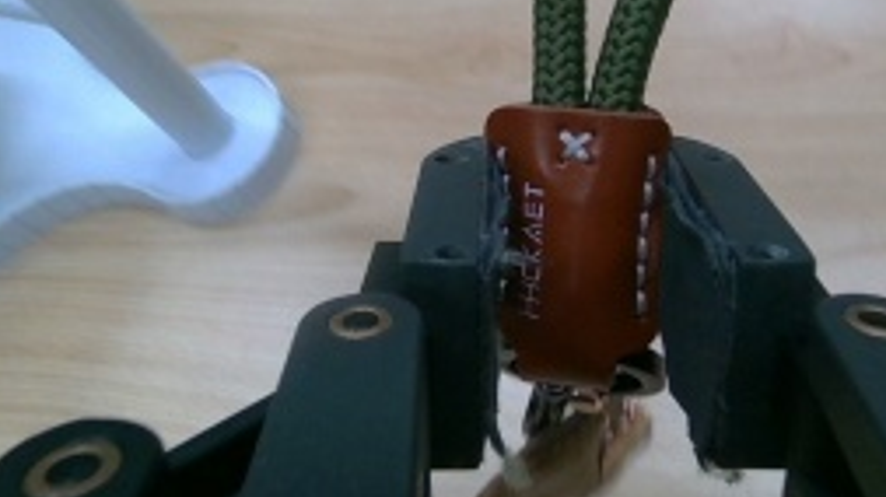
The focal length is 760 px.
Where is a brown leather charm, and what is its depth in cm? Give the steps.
Location: (579, 155)
Opposite edges: (564, 382), (580, 109)
Size in pixels = √((580 - 564)² + (382 - 109)²) = 273 px
Actual size ≈ 3.0 cm
Distance = focal length · actual size / size in pixels = 760 · 3.0 / 273 = 8.4 cm
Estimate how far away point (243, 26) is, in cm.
31.0
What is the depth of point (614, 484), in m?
0.202
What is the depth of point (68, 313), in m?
0.260
